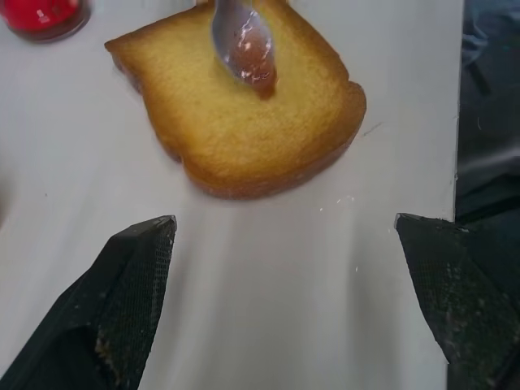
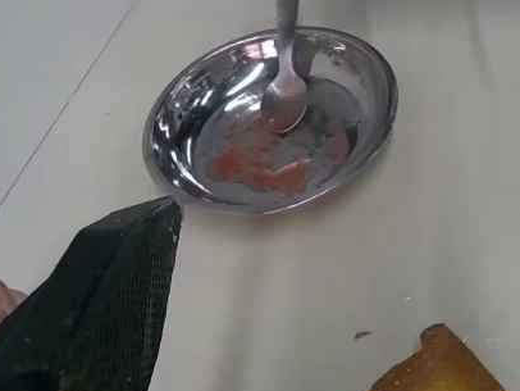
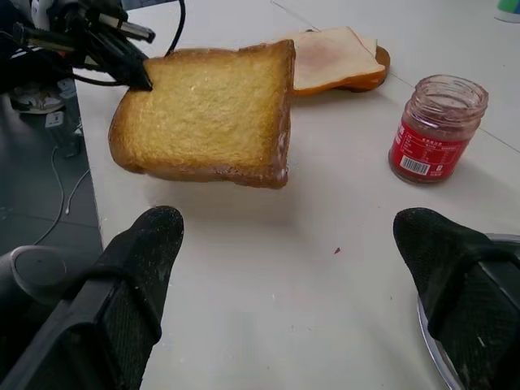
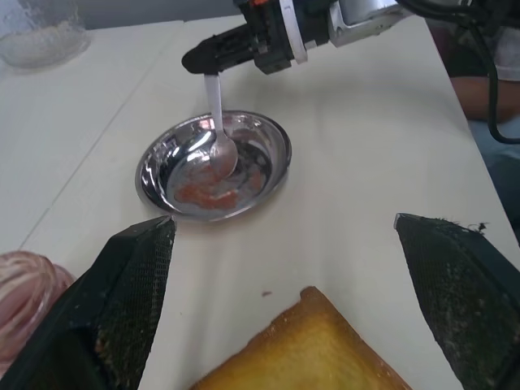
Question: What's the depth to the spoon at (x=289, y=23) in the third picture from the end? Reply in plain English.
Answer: About 30.2 centimeters from the camera.

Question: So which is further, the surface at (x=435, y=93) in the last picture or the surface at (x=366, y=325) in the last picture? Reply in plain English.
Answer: The surface at (x=435, y=93) in the last picture is deeper.

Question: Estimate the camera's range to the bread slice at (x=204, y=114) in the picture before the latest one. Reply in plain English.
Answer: Depth: 22.6 centimeters.

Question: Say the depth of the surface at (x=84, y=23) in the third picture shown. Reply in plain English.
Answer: It's roughly 26.9 centimeters from the lens.

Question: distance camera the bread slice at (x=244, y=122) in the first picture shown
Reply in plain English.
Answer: Depth: 15.4 centimeters.

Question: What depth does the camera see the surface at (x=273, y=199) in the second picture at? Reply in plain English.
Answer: It's 25.7 centimeters away.

